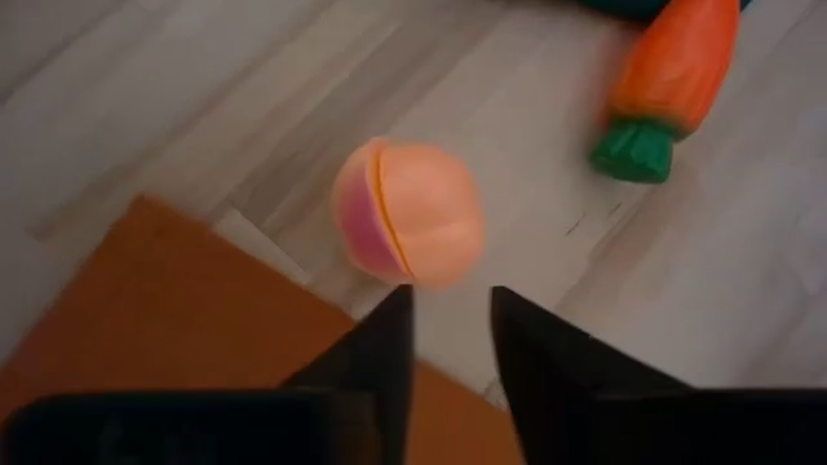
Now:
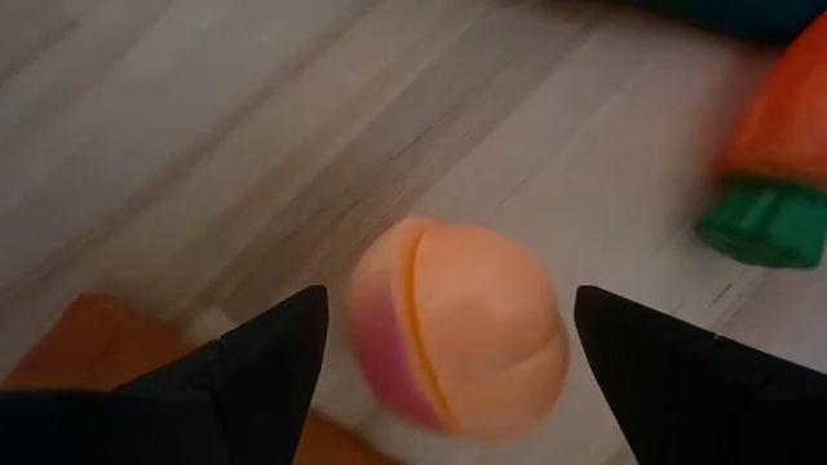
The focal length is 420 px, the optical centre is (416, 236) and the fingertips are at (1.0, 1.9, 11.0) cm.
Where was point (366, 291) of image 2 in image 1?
[347, 177]
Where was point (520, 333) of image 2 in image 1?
[448, 208]
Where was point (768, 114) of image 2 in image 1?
[634, 70]
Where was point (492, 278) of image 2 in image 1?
[430, 172]
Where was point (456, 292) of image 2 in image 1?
[407, 181]
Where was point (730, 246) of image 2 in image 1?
[610, 168]
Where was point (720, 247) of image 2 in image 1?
[605, 171]
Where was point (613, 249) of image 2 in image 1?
[527, 173]
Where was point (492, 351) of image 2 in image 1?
[431, 220]
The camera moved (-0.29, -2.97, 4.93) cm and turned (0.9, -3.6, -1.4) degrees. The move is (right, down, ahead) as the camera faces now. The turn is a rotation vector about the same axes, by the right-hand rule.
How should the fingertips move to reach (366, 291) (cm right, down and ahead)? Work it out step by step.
Match in image 1: (347, 177)
Lens distortion: small
Corrected for the turn = (347, 177) rotated by (-0.9, 3.6, 1.4) degrees = (375, 183)
Parallax in y = 183 − 291 = -108 px
Pixels from centre = 183 − 236 = -53 px
Depth = (focal length × move down − pixels from centre × move ahead) ÷ parallax = (420 × (-2.97) − (-53) × 4.93) ÷ (-108) = (-1247.4 − (-261.29)) ÷ (-108) = -986.11 ÷ (-108) = 9.1 cm
Right of the camera = (x − centre x) × depth ÷ focal length = (366 − 416) × 9.1 ÷ 420 = -1.1 cm
Down from the camera = (y − centre y) × depth ÷ focal length = (291 − 236) × 9.1 ÷ 420 = 1.2 cm
From the fingertips = (right, down, depth) − fingertips = (-1.1, 1.2, 9.1) − (1.0, 1.9, 11.0) = (-2.1, -0.7, -1.9) cm
Between the fingers? maybe
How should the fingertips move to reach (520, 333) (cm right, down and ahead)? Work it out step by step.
Match in image 1: (448, 208)
Lens distortion: small
Corrected for the turn = (448, 208) rotated by (-0.9, 3.6, 1.4) degrees = (475, 216)
Parallax in y = 216 − 333 = -117 px
Pixels from centre = 216 − 236 = -20 px
Depth = (focal length × move down − pixels from centre × move ahead) ÷ parallax = (420 × (-2.97) − (-20) × 4.93) ÷ (-117) = (-1247.4 − (-98.6)) ÷ (-117) = -1148.8 ÷ (-117) = 9.8 cm
Right of the camera = (x − centre x) × depth ÷ focal length = (520 − 416) × 9.8 ÷ 420 = 2.4 cm
Down from the camera = (y − centre y) × depth ÷ focal length = (333 − 236) × 9.8 ÷ 420 = 2.3 cm
From the fingertips = (right, down, depth) − fingertips = (2.4, 2.3, 9.8) − (1.0, 1.9, 11.0) = (1.4, 0.4, -1.2) cm
Between the fingers? yes
